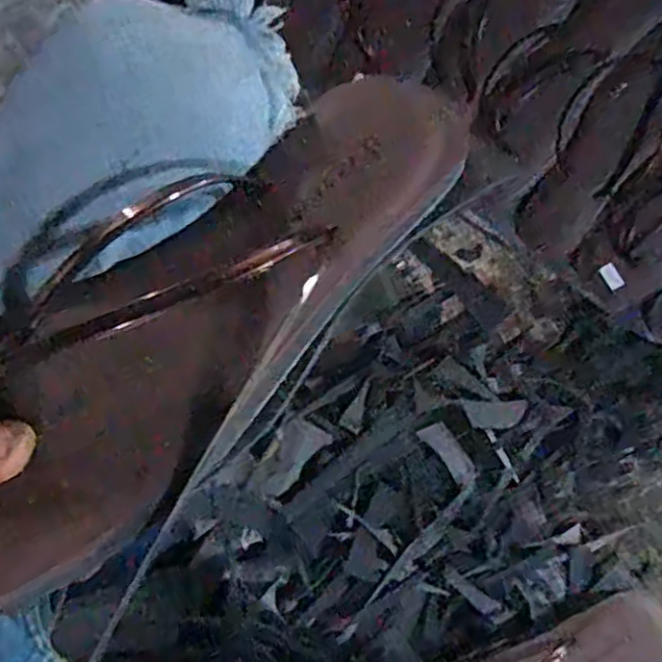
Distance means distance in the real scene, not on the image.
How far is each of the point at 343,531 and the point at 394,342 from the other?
188 mm

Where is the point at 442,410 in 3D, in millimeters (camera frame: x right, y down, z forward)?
(104, 75, 634)

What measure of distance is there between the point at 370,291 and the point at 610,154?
26.1 cm

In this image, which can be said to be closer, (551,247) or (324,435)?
(324,435)

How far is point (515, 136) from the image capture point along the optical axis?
2.246 ft

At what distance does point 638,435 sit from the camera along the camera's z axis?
627mm

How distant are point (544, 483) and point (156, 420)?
43.8cm

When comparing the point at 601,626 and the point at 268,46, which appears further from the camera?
the point at 601,626

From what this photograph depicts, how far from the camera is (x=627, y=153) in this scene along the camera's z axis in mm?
649

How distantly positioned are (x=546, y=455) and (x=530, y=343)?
0.116 metres

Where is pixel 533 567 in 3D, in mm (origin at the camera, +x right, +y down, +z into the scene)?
(177, 206, 583)

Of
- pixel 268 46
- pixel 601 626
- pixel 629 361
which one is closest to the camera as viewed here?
pixel 268 46

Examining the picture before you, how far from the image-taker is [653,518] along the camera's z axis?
2.012 feet

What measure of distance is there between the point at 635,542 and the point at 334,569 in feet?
0.893

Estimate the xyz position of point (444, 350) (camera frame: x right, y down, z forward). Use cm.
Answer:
(11.0, 2.0, 66.0)

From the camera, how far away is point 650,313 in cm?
63.8

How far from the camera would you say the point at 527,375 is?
653 mm

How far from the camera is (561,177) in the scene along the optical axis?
676 mm

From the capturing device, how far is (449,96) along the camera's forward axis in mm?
705

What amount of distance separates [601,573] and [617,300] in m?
0.253

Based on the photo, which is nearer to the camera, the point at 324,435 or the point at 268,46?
the point at 268,46

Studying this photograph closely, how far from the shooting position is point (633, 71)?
63.4 cm

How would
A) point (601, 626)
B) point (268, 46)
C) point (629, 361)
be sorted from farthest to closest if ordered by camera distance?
point (629, 361), point (601, 626), point (268, 46)
